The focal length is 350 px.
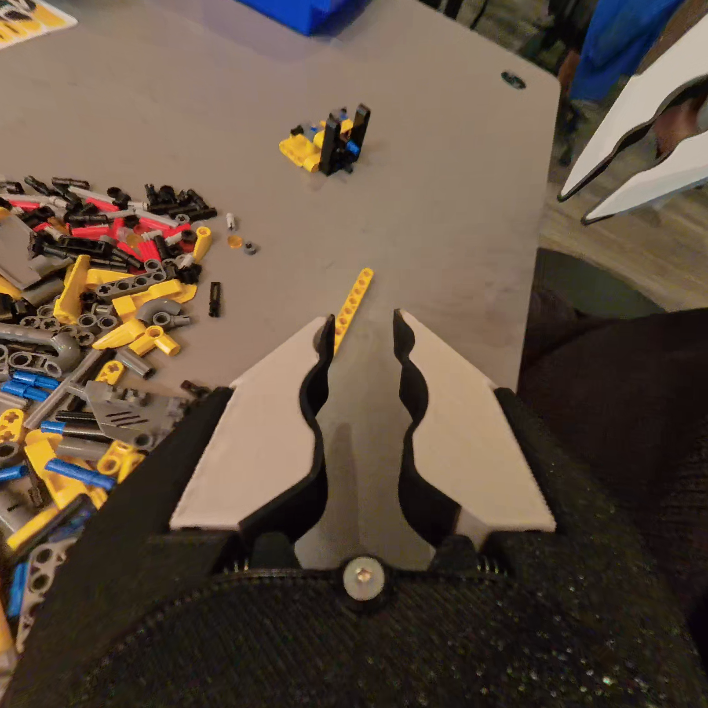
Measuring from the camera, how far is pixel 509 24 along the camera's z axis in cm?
260.4

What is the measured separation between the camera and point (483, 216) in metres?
0.29

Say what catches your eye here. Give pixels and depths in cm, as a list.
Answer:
- desk (427, 215): 27.6 cm

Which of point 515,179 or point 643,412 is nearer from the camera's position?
point 643,412

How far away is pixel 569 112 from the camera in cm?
209.4

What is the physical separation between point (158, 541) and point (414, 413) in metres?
0.07

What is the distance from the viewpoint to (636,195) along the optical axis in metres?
0.18

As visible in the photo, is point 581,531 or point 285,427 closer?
point 581,531

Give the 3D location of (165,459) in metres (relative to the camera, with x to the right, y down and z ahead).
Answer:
(-0.039, 0.022, 0.077)

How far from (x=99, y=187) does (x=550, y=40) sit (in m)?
2.30

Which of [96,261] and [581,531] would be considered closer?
[581,531]

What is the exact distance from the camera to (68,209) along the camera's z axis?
0.20 metres

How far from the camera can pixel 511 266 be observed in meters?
0.27

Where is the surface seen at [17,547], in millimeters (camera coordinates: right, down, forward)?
(-118, 68, 131)

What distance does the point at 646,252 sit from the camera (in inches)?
68.26

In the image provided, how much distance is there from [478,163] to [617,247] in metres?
1.85

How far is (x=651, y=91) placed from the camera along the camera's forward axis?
0.18 m

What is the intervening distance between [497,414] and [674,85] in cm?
21.9
